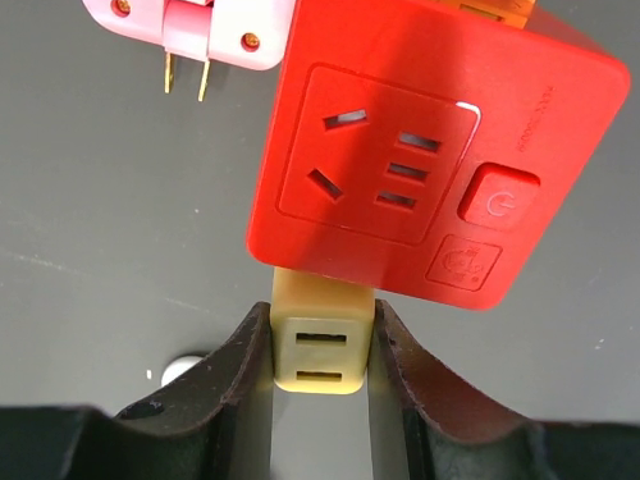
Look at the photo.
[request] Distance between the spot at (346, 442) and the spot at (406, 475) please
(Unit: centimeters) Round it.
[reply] 27 centimeters
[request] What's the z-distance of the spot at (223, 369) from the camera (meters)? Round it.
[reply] 0.09 meters
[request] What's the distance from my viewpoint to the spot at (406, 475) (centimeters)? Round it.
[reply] 6 centimeters
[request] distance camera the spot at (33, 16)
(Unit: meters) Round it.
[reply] 0.17 meters
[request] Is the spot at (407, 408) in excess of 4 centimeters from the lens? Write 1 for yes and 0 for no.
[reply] 1
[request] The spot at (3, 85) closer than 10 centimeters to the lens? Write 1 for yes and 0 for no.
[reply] 0
